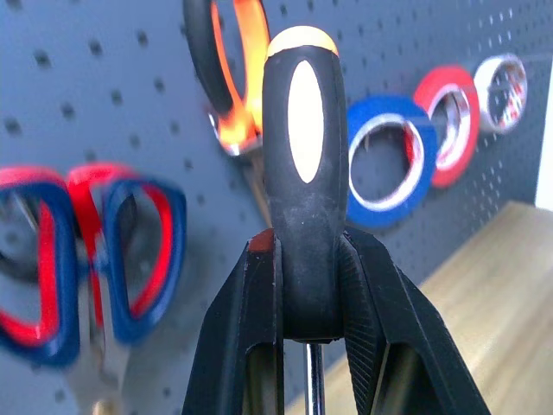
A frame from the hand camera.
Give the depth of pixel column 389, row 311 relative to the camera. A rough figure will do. about 64 mm
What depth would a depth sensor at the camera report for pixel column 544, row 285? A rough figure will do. about 393 mm
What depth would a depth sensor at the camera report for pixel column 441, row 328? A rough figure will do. about 64 mm
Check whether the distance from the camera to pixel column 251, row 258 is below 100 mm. yes
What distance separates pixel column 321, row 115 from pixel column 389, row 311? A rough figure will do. about 53 mm
